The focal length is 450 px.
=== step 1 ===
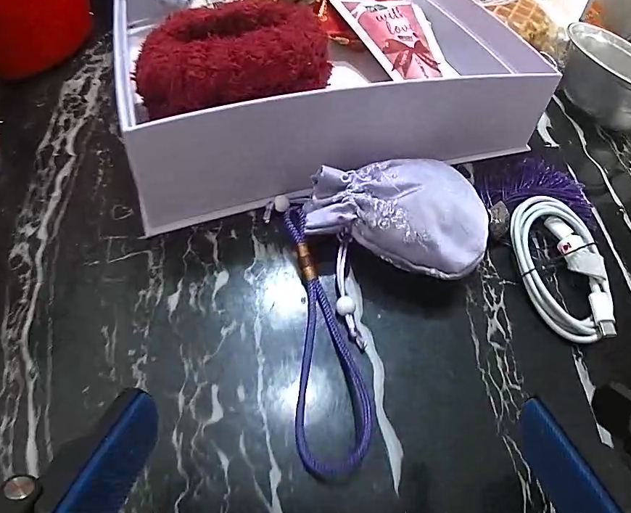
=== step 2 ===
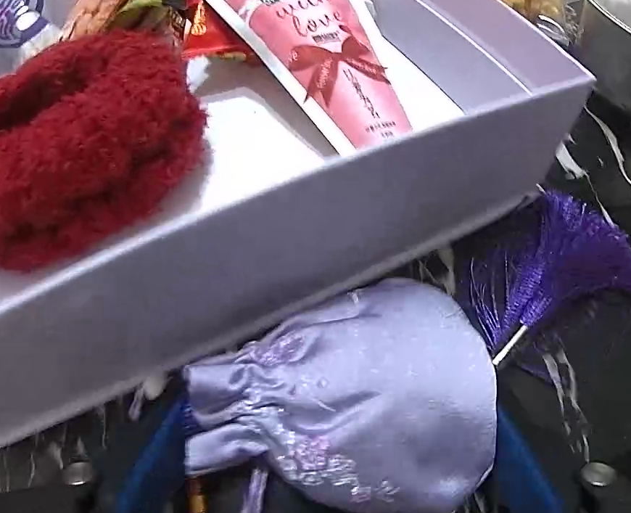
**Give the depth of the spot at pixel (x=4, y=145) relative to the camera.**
about 10.5 centimeters

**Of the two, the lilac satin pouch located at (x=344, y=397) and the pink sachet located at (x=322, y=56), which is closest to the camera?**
the lilac satin pouch

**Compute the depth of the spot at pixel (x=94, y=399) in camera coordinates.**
about 11.6 centimeters

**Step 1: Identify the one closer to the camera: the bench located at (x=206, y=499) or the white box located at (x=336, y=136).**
the bench

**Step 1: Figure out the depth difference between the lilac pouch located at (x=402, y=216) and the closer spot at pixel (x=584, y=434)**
about 8.5 centimeters

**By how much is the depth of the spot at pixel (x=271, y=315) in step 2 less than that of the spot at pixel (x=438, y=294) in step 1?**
5.7 centimeters

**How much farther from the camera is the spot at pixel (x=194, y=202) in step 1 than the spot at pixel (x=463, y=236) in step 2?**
3.7 centimeters

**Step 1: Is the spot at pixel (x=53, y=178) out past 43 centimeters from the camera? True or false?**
false

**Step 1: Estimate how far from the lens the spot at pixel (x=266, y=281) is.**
about 18.0 centimeters

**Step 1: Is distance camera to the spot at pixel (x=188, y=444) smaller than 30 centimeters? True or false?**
true

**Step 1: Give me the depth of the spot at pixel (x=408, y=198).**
about 16.4 centimeters

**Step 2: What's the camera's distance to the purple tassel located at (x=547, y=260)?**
about 13.7 centimeters

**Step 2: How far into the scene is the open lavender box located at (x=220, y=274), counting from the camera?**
about 9.8 centimeters

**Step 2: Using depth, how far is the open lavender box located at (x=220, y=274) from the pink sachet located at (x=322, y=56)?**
about 9.9 centimeters

